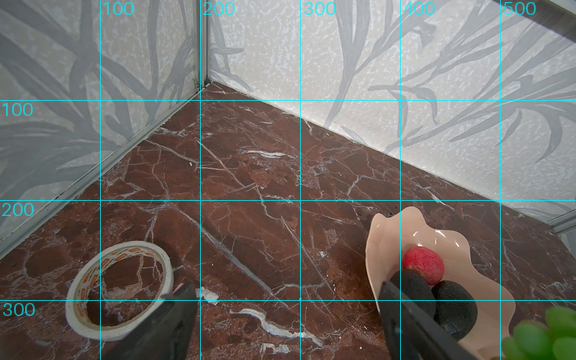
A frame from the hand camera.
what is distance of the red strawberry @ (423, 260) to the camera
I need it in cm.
32.2 centimetres
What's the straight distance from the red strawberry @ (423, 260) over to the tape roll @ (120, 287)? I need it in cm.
42.3 centimetres
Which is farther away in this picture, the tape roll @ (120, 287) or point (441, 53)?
point (441, 53)
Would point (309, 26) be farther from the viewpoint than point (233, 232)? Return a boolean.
true
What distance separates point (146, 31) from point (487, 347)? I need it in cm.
74.5 centimetres
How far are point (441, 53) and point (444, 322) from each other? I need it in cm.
50.2 centimetres
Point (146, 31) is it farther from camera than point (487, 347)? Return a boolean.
true
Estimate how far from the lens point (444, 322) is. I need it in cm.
28.2 centimetres
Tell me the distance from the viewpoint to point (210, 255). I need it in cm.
28.9 centimetres
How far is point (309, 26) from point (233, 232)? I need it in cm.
46.4 centimetres
